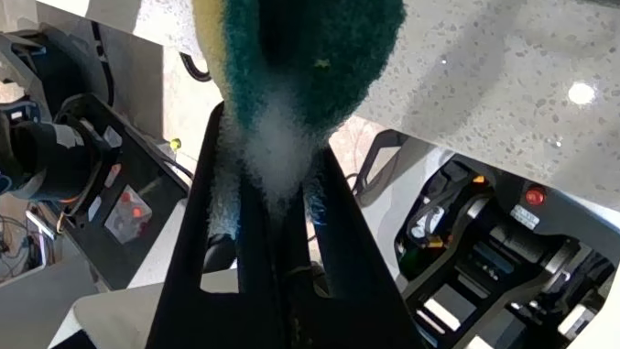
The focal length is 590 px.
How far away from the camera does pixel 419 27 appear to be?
1.172 ft

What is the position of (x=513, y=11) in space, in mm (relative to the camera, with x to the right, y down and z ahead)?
(103, -85, 324)

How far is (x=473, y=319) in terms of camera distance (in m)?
1.00

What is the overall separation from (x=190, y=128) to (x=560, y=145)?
5.435 feet

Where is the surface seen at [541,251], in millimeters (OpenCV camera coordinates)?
(375, 125, 1069)

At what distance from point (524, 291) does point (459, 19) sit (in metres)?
0.82

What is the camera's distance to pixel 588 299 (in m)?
1.09

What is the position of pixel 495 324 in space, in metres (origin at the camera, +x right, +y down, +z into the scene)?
(0.336, 0.277, 1.195)

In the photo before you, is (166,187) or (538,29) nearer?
(538,29)

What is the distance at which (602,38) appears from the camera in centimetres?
30.5

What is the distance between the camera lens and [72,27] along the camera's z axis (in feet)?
7.07

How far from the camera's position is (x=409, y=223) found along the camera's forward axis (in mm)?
1184

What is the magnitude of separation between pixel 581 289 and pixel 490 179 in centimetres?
23.8

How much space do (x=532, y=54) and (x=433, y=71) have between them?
5.6 centimetres

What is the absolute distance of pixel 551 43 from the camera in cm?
31.9

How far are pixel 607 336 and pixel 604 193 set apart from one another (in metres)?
0.76

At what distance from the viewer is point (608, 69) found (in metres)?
0.31

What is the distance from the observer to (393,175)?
1178mm

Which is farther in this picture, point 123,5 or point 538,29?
point 123,5

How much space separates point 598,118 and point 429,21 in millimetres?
101
